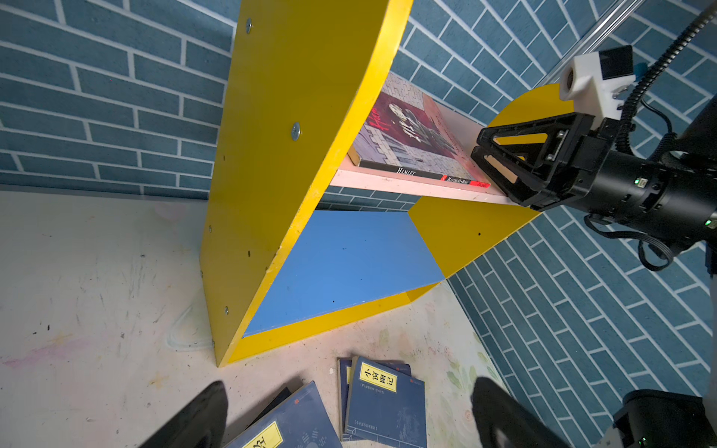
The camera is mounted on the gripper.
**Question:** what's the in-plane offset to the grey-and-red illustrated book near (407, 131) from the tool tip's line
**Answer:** Right by 6 cm and up by 7 cm

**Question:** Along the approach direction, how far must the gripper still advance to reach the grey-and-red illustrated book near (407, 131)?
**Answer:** 18 cm

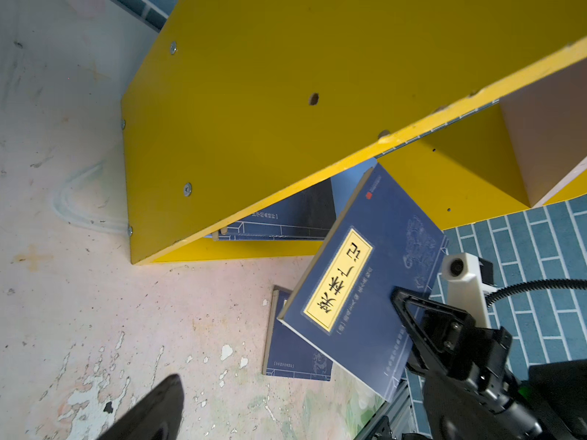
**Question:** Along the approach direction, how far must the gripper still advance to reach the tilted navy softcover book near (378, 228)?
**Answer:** 16 cm

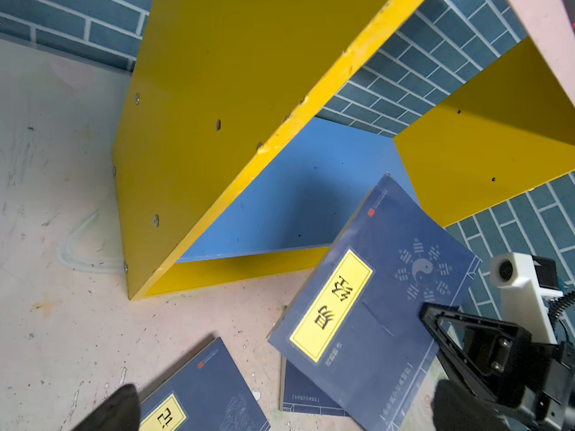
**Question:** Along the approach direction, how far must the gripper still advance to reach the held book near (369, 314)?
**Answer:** 13 cm

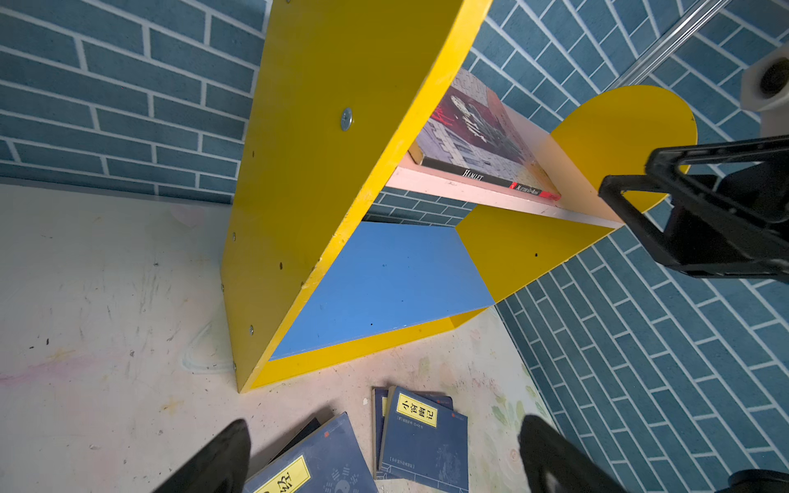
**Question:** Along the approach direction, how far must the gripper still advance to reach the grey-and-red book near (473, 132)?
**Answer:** 16 cm

